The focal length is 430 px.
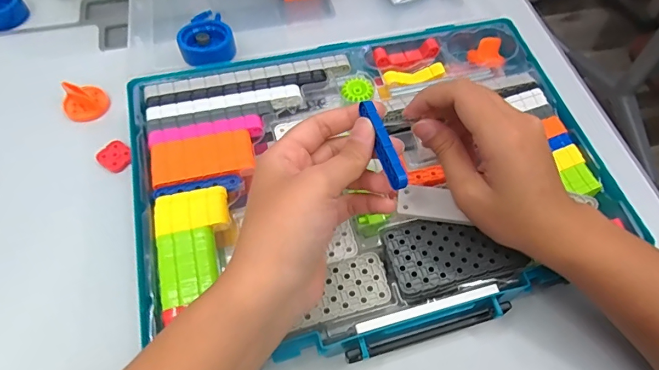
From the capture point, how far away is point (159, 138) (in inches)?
13.73

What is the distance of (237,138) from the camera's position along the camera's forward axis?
1.145 ft

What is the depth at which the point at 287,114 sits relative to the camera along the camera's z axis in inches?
14.38

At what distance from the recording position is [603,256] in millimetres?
242

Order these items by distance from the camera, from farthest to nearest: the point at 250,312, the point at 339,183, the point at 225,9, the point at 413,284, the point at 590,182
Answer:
the point at 225,9
the point at 590,182
the point at 413,284
the point at 339,183
the point at 250,312

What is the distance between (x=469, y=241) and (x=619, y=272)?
95 millimetres

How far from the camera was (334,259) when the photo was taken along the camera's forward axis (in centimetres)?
29.7

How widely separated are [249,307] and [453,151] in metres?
0.153

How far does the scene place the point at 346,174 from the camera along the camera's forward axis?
245mm

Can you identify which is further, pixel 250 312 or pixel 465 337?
pixel 465 337

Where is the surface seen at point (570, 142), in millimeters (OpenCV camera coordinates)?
(201, -36, 339)

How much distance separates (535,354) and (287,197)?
218 millimetres

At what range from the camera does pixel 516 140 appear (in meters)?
0.231

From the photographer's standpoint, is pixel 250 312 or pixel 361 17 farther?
pixel 361 17

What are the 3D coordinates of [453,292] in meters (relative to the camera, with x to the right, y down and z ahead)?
(0.086, 0.074, 0.283)

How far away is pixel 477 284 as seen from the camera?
0.284 metres

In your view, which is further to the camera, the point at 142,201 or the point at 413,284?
the point at 142,201

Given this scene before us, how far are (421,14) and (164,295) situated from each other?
0.382 metres

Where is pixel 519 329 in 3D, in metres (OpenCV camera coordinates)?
(0.143, 0.109, 0.302)

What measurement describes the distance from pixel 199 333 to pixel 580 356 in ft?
0.862

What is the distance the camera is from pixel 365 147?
0.842ft

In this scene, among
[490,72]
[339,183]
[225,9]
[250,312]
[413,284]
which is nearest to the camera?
[250,312]

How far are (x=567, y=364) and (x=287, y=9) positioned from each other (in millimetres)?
428
